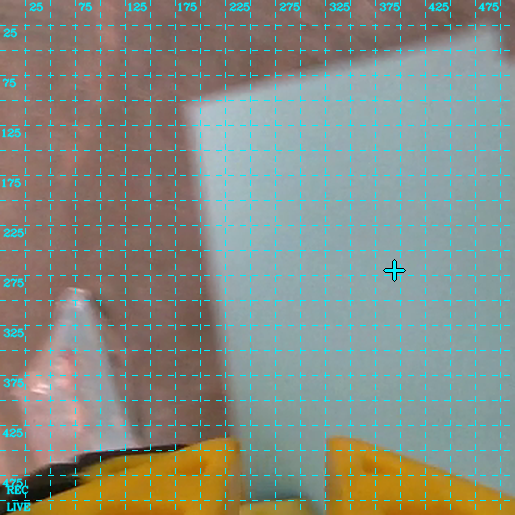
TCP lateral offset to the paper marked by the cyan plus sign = right: 2.5 cm
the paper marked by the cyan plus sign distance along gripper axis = 4.7 cm
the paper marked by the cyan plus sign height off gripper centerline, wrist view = up: 1.1 cm
